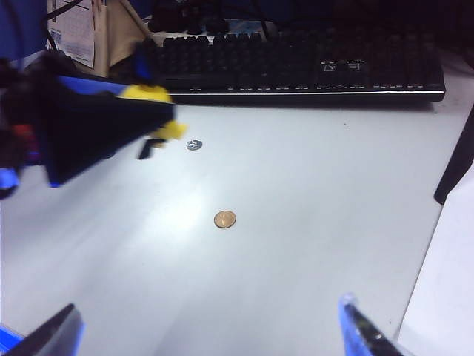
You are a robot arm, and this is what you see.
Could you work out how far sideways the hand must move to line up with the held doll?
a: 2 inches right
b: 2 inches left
b

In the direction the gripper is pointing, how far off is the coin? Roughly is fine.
7 inches

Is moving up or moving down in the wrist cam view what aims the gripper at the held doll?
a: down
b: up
b

